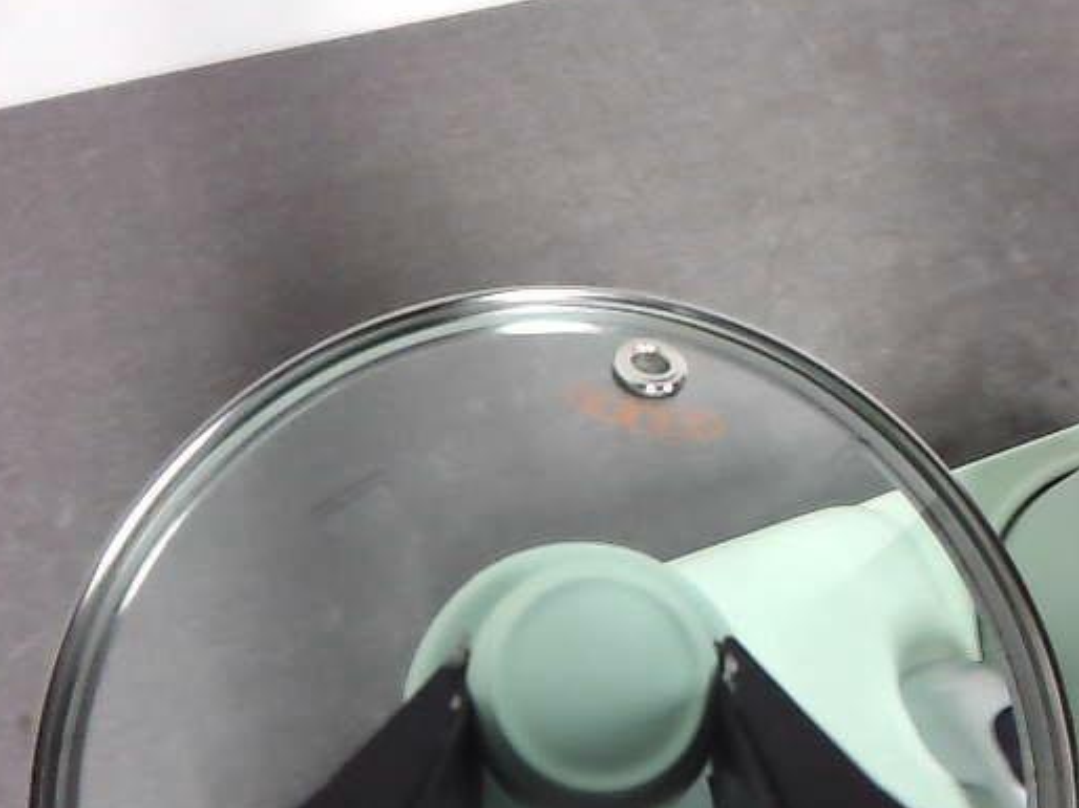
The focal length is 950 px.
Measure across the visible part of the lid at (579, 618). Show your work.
Real size ≈ 15.7 cm
Edges: (74, 618), (1033, 618)
Size in pixels = 1033 - 74 = 959 px
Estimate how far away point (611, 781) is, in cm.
10.5
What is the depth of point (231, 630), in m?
0.165
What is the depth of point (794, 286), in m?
0.458
